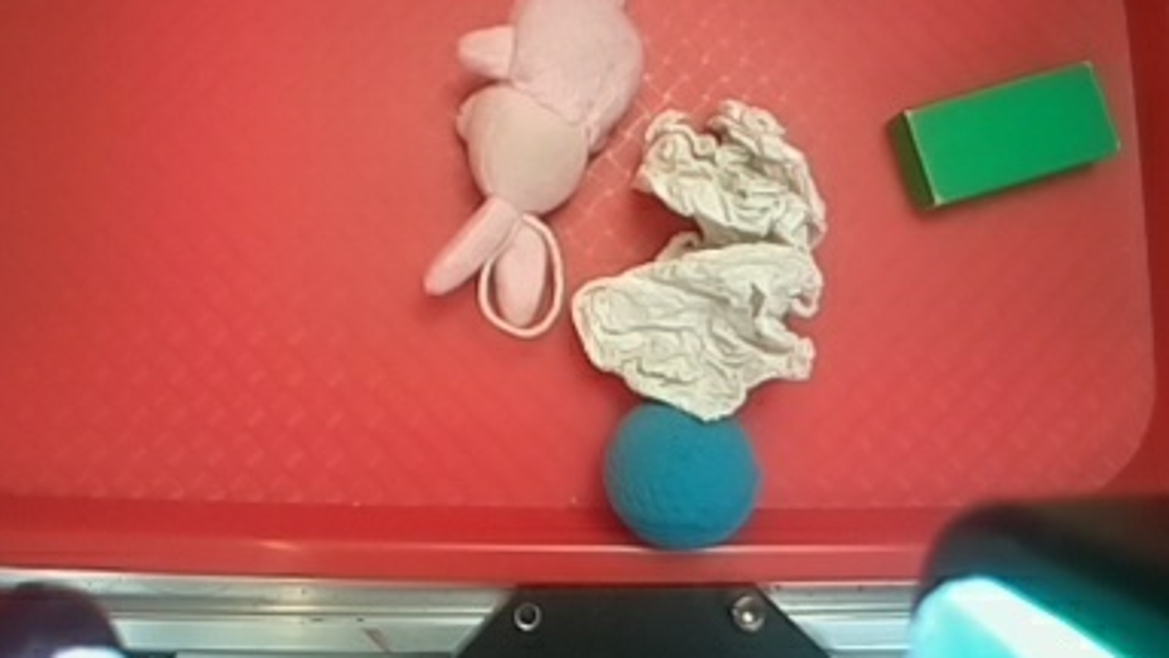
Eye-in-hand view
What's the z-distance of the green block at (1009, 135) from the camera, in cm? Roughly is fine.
Approximately 30 cm.
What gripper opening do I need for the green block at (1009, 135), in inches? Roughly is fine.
Approximately 1 in.
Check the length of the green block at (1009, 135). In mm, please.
Approximately 68 mm.
